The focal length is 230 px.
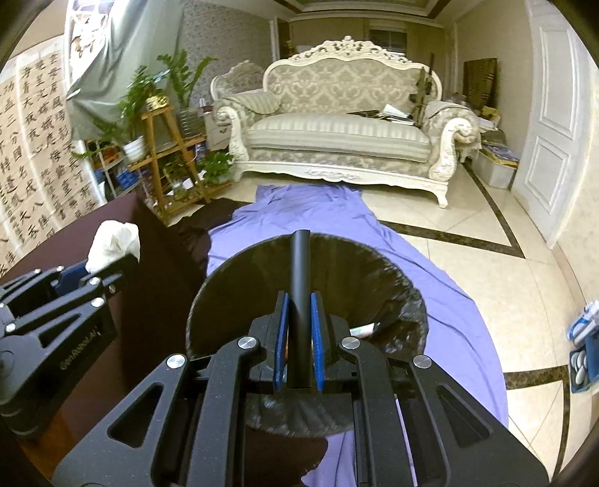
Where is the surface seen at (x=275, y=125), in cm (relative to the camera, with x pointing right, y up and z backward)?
(-17.1, 79.2, -140.8)

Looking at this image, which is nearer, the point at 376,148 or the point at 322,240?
the point at 322,240

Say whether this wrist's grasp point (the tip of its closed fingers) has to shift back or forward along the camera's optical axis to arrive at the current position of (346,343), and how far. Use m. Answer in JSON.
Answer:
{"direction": "back", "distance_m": 0.051}

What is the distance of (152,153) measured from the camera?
3.657 ft

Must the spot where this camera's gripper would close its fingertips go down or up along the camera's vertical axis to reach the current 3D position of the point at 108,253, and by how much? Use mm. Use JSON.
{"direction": "up", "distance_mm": 30}

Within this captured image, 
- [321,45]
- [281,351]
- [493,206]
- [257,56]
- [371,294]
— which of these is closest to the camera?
[281,351]

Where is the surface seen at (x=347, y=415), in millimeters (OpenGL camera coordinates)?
(41, -151, -158)

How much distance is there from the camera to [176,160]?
132.1 centimetres

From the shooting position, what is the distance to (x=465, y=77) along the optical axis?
2.16 m

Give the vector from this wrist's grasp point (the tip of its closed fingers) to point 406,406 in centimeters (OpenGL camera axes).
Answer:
(3.4, -1.8, 7.3)

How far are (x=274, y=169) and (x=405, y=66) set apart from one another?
1456 mm

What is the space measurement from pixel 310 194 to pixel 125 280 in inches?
56.67

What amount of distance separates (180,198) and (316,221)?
97.3 centimetres

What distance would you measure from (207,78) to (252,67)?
1008mm

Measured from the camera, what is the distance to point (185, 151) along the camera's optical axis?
1.26 metres

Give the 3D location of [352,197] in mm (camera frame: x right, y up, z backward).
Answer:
(329, 286, -1426)

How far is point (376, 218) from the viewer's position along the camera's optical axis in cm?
128.9

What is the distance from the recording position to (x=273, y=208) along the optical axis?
4.631ft

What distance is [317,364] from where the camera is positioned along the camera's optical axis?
0.245 feet

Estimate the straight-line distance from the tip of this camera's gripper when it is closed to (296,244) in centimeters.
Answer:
3.8

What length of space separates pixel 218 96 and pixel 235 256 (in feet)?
10.07

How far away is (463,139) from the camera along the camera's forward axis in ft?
3.42

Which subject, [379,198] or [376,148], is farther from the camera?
[379,198]

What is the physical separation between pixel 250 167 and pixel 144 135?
2.722 ft

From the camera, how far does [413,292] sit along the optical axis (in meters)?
0.24

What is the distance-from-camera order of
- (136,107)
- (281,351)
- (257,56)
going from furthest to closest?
1. (257,56)
2. (136,107)
3. (281,351)

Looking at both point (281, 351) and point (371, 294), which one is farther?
point (371, 294)
